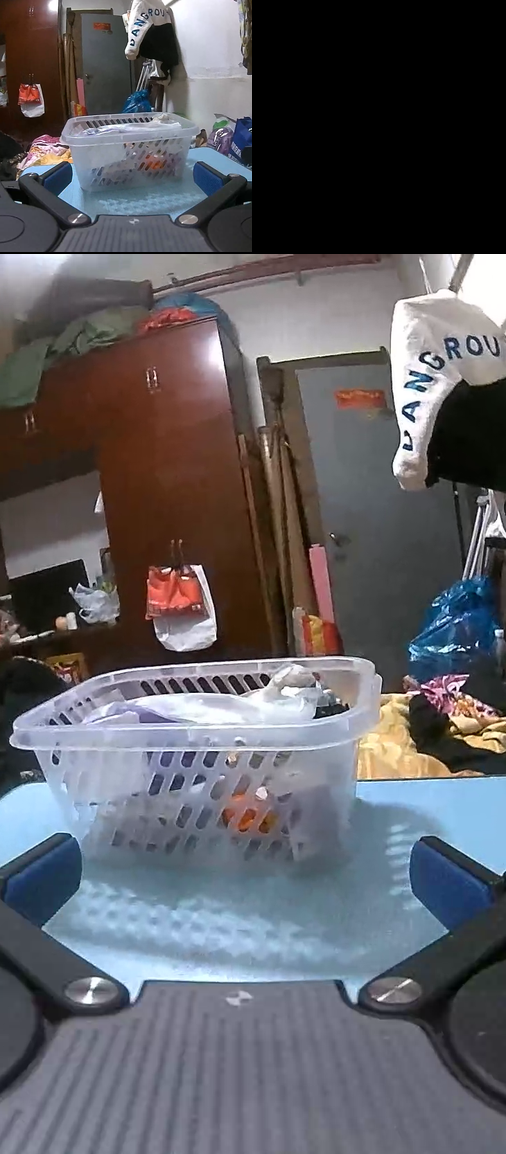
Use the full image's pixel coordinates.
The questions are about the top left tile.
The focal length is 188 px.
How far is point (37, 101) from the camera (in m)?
2.252
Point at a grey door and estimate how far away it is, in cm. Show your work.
Pixel: (104, 62)
Opposite edges: (82, 64), (129, 62)
Size in pixels = sqrt((129 - 82)^2 + (64 - 62)^2) = 47 px
True size ≈ 74.2 cm
Distance from the camera = focal length * true size / size in pixels = 188 * 74.2 / 47 = 296.8 cm
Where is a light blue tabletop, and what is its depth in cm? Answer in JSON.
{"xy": [140, 196], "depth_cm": 36.9}
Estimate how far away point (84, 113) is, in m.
2.790
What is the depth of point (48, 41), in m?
2.193
